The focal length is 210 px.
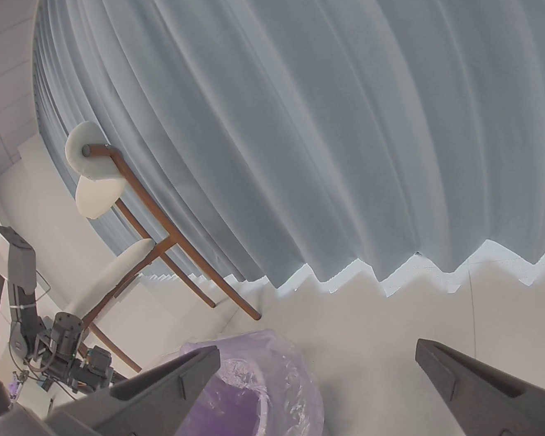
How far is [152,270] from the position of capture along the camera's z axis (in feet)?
6.57

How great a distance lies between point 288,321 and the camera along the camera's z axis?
0.61 m

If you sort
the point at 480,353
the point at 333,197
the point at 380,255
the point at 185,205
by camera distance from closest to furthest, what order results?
1. the point at 480,353
2. the point at 380,255
3. the point at 333,197
4. the point at 185,205

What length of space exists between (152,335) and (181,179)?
35.37 inches

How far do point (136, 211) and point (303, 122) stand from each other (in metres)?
1.17

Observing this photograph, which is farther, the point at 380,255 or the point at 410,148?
the point at 380,255

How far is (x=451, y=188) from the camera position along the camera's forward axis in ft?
1.00

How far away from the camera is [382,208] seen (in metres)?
0.42

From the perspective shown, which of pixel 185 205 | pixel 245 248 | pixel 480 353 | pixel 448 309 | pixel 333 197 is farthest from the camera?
pixel 185 205

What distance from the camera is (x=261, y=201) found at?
2.219 feet

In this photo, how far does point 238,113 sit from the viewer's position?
1.599ft

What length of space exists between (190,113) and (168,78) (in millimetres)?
131

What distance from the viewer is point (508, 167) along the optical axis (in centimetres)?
23.8

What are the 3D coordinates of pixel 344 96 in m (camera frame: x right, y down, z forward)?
(0.127, -0.233, 0.365)

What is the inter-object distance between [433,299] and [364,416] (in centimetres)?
29.3

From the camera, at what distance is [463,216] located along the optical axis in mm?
327

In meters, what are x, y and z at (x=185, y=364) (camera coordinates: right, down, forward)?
(-0.035, 0.053, 0.069)

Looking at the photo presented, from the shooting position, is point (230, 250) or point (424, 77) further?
point (230, 250)

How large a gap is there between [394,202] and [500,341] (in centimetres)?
36.0

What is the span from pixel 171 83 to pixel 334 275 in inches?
29.60

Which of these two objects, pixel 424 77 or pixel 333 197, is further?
pixel 333 197

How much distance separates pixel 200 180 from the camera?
2.060ft

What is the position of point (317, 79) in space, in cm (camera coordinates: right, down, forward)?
(7.1, -25.5, 35.3)
